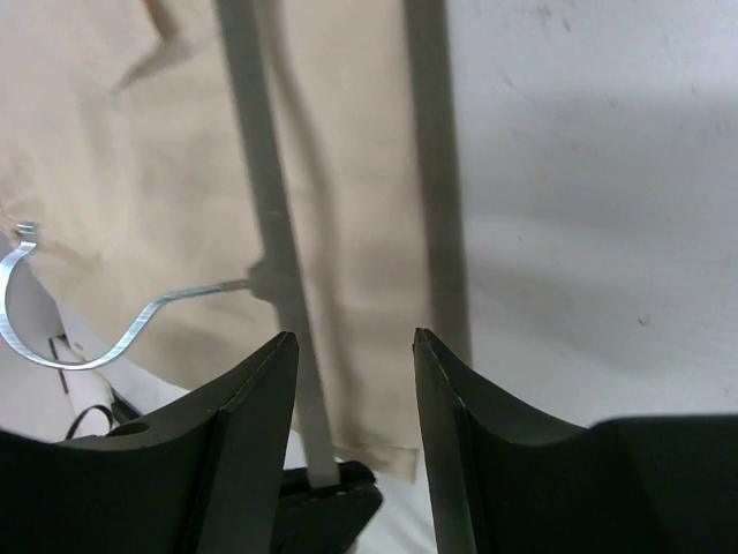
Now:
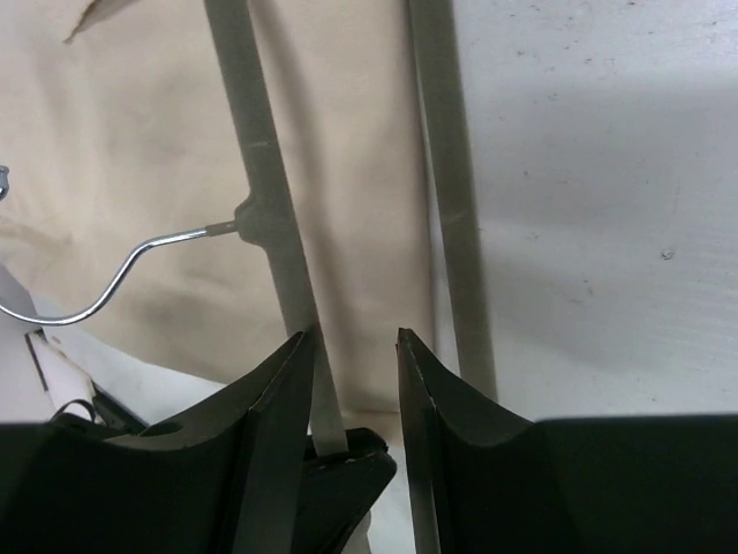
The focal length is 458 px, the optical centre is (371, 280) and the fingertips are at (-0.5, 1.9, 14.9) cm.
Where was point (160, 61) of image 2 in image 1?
[192, 116]
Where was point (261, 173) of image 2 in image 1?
[273, 238]
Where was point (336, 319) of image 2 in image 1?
[335, 364]
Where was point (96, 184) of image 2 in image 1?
[127, 214]
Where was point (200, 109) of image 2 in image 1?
[228, 160]
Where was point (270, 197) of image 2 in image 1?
[280, 260]
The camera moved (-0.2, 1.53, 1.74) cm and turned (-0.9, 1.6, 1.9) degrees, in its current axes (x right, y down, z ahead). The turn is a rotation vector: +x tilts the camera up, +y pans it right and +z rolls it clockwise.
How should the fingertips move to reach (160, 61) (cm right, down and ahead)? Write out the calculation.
In image 1: (192, 116)
Lens distortion: small
Without the rotation = (192, 116) rotated by (0.9, -1.6, -1.9) degrees = (170, 112)
Shift in y = 112 - 61 = 51 px
Pixels from centre = 112 - 280 = -168 px
Depth = (focal length * move down - pixels from centre * move ahead) / shift = (458 * 1.53 - (-168) * 1.74) / 51 = (700.74 - (-292.32)) / 51 = 993.06 / 51 = 19.5 cm
Right of the camera = (x - centre x) * depth / focal length = (160 - 371) * 19.5 / 458 = -9.0 cm
Down from the camera = (y - centre y) * depth / focal length = (61 - 280) * 19.5 / 458 = -9.3 cm
From the fingertips = (right, down, depth) - fingertips = (-9.0, -9.3, 19.5) - (-0.5, 1.9, 14.9) = (-8.5, -11.2, 4.6) cm
Between the fingers? no
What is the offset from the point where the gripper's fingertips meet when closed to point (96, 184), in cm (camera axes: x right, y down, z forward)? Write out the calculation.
In image 1: (127, 214)
Lens distortion: small
Without the rotation = (127, 214) rotated by (0.9, -1.6, -1.9) degrees = (108, 214)
Shift in y = 214 - 184 = 30 px
Pixels from centre = 214 - 280 = -66 px
Depth = (focal length * move down - pixels from centre * move ahead) / shift = (458 * 1.53 - (-66) * 1.74) / 30 = (700.74 - (-114.84)) / 30 = 815.58 / 30 = 27.2 cm
Right of the camera ≈ -16.6 cm
Down from the camera ≈ -5.8 cm
From the fingertips = (right, down, depth) - fingertips = (-16.6, -5.8, 27.2) - (-0.5, 1.9, 14.9) = (-16.1, -7.7, 12.3) cm
Between the fingers? no
